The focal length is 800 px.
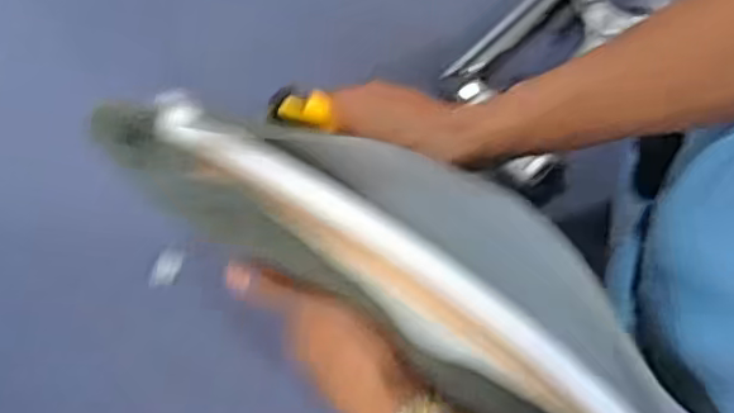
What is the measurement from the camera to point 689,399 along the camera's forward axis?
430 millimetres

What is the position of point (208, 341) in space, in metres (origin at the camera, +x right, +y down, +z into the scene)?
(-0.140, 0.118, 0.766)

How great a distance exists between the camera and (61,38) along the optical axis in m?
0.869

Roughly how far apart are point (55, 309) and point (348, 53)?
373 millimetres

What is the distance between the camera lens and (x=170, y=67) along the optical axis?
0.884m

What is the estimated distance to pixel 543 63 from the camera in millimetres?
649

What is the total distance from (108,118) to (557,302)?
0.271 metres

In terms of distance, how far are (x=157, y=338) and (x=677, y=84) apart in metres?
0.521

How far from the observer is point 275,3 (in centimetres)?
85.9

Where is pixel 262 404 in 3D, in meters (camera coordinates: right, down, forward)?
(-0.092, 0.178, 0.778)

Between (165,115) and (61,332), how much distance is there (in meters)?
0.366

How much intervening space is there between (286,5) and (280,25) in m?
0.023

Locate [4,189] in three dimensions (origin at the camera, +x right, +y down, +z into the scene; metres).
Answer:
(-0.302, -0.019, 0.721)

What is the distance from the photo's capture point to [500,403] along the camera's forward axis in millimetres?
429

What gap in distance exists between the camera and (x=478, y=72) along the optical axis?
65.9cm

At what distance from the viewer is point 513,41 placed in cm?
66.6

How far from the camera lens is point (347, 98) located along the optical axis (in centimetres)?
47.1

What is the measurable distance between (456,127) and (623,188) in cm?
19.4
